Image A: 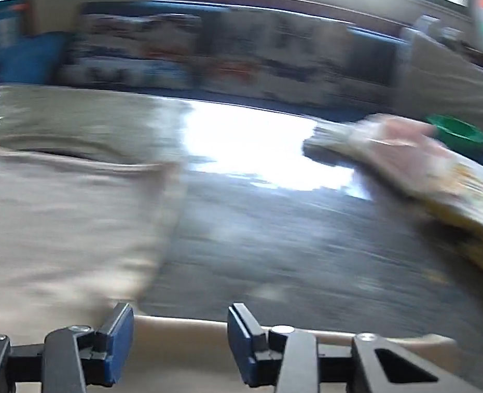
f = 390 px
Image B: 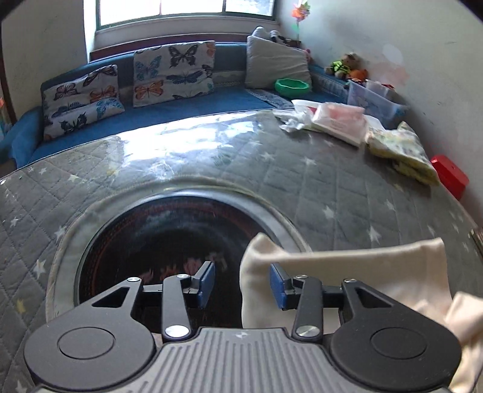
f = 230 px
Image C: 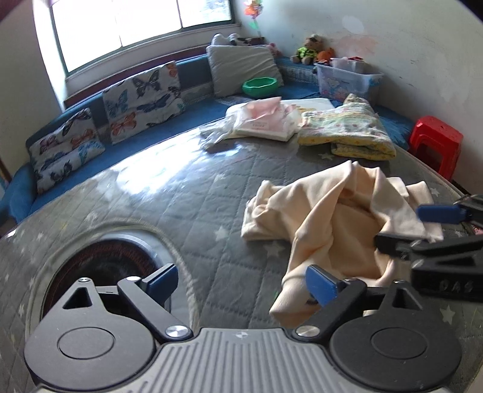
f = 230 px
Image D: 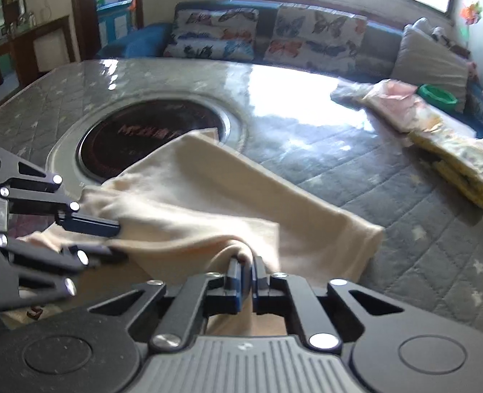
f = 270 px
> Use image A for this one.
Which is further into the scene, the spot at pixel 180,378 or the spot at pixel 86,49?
The spot at pixel 86,49 sits farther back.
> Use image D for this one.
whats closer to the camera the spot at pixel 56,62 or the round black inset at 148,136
That would be the round black inset at 148,136.
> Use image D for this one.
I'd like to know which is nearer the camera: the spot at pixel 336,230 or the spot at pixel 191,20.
The spot at pixel 336,230 is in front.
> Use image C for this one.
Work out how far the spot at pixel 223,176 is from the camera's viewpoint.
The spot at pixel 223,176 sits about 367 mm away.
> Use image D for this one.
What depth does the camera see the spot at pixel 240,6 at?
Estimated at 1583 mm.
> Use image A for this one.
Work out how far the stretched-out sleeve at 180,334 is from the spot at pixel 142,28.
Looks like 1812 mm.
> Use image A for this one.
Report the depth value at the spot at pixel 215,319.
245 mm or so.
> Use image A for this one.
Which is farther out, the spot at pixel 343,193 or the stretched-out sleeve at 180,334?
The spot at pixel 343,193, by depth.
